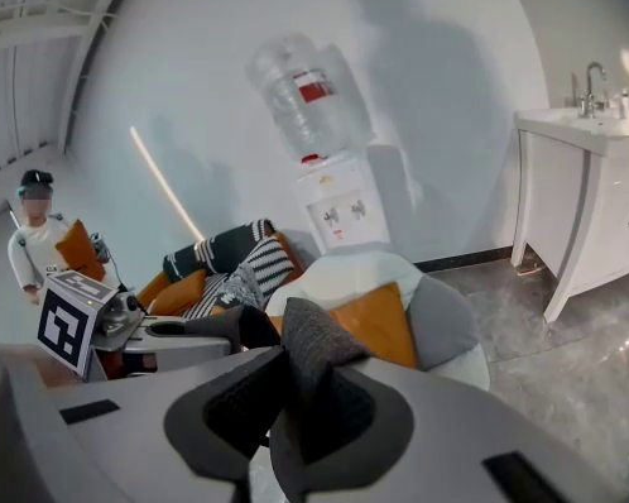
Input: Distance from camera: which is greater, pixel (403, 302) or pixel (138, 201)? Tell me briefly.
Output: That would be pixel (138, 201).
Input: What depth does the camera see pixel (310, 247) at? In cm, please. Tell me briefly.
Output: Roughly 123.6 cm.
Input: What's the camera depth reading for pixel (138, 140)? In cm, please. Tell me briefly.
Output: Looks like 99.4 cm.
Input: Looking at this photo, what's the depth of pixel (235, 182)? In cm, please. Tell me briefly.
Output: Its depth is about 107.3 cm.
